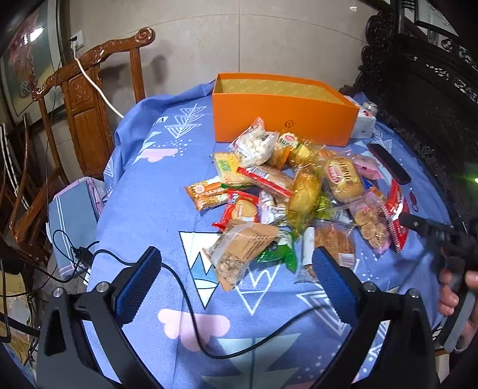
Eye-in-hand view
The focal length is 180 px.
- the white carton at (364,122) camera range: 39.5 cm.
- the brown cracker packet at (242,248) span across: 4.3 cm.
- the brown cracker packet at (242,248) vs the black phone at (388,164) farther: The black phone.
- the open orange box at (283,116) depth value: 34.7 cm.
